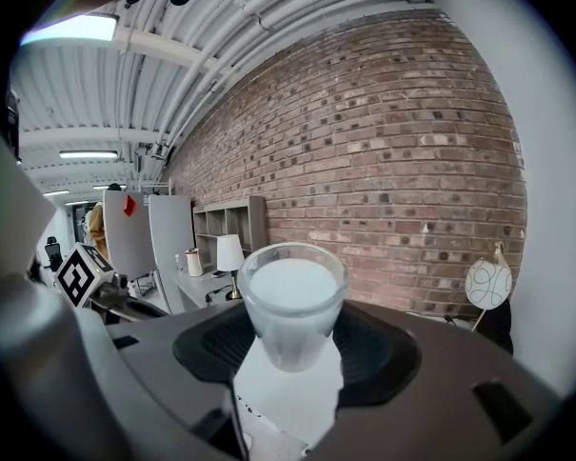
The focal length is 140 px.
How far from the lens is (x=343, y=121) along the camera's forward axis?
57.1 centimetres

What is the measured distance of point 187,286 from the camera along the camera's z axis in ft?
3.004

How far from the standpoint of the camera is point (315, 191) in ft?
2.332

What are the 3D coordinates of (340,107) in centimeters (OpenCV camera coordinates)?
(25.7, -61.6, 56.3)

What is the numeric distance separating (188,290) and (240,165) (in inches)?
39.42

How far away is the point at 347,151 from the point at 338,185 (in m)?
0.163

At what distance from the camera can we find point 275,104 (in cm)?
78.3

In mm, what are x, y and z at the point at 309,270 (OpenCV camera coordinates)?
(12, 22, 79)

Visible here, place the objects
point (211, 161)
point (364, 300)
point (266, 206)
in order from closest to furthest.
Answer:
point (364, 300)
point (266, 206)
point (211, 161)

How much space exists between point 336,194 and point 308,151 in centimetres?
27.9

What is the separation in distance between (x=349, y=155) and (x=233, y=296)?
965 millimetres

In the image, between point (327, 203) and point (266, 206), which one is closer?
point (327, 203)

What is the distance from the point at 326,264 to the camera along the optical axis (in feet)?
0.259

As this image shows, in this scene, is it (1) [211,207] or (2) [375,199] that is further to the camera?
(1) [211,207]

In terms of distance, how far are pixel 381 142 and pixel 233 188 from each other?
3.458 ft

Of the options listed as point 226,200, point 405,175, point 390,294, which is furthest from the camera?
point 226,200

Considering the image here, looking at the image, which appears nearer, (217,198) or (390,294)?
(390,294)

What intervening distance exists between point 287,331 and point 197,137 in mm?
2319

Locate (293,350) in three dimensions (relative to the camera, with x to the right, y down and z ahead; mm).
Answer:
(3, 73, 72)

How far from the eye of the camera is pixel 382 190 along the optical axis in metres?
0.528

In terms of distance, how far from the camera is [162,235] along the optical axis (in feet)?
4.404

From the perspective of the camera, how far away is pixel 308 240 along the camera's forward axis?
769 millimetres

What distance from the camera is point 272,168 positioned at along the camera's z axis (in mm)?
858
